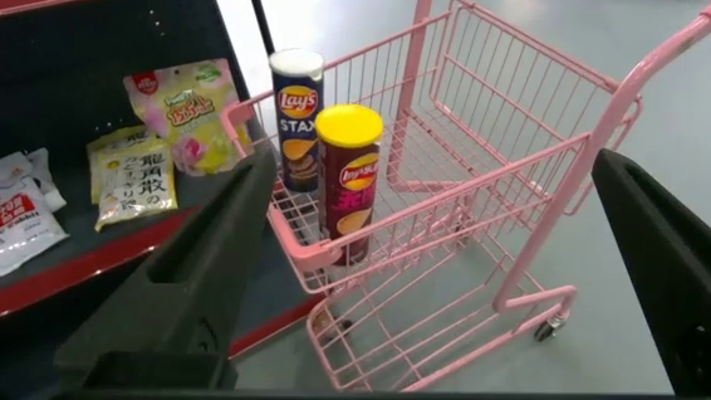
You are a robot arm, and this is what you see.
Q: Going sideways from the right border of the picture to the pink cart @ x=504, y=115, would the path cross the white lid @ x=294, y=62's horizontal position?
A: no
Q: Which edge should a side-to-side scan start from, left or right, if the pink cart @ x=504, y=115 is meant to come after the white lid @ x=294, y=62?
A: left
